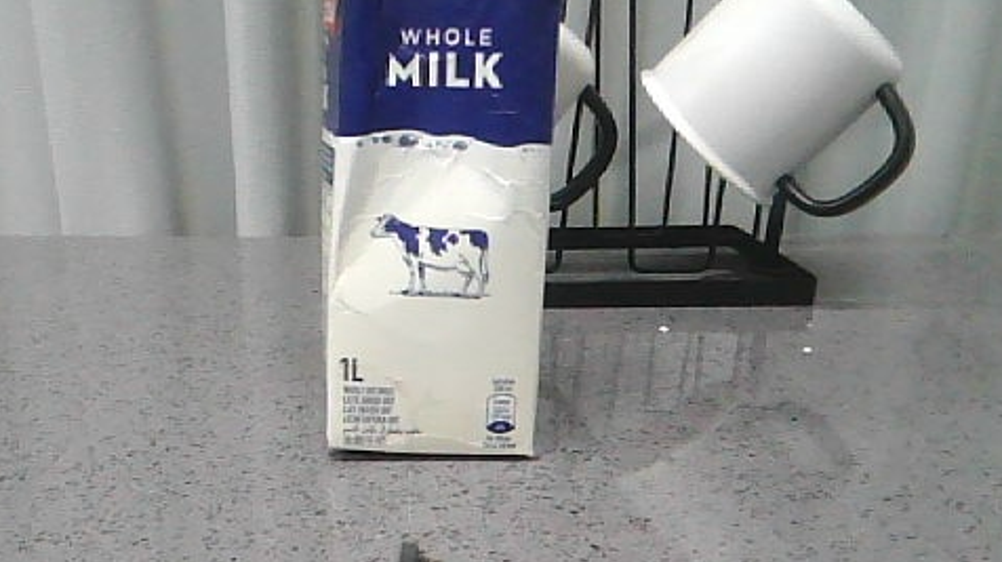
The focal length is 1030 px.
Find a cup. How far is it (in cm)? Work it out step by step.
Pixel: (786, 64)
Opposite edges: (710, 12), (883, 189)
Apparent span = sqrt((883 - 710)^2 + (189 - 12)^2) = 248 px
Actual span: about 11.7 cm
Depth = focal length * actual span / apparent span = 1030 * 11.7 / 248 = 48.6 cm
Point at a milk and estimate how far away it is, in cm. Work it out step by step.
Pixel: (438, 49)
Opposite edges: (326, 204), (547, 208)
Apparent span = sqrt((547 - 326)^2 + (208 - 204)^2) = 221 px
Actual span: about 7.1 cm
Depth = focal length * actual span / apparent span = 1030 * 7.1 / 221 = 33.1 cm
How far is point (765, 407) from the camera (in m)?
0.417
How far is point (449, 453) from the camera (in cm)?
36.8
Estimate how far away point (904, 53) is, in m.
0.696
